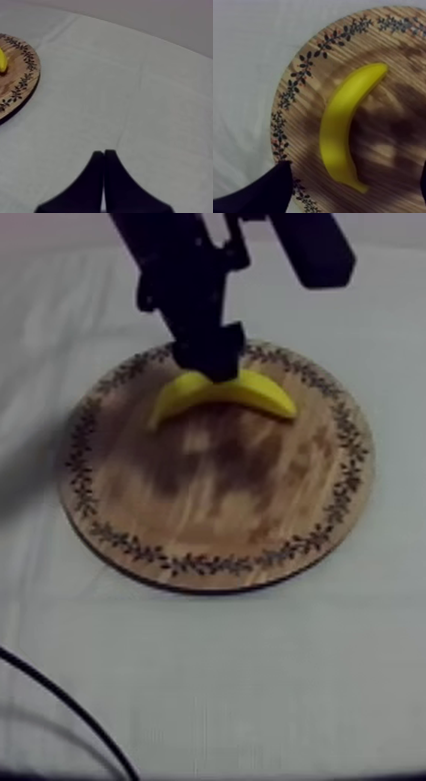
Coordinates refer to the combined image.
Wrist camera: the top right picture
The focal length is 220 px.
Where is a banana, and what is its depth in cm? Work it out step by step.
Position in the image: (343, 127)
Edges: (339, 182), (359, 68)
Apparent size = sqrt((359 - 339)**2 + (182 - 68)**2) = 116 px
Physical size ~ 15.2 cm
Distance = focal length * physical size / apparent size = 220 * 15.2 / 116 = 28.8 cm
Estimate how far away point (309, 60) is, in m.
0.291
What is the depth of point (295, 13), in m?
0.304
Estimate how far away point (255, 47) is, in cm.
32.2
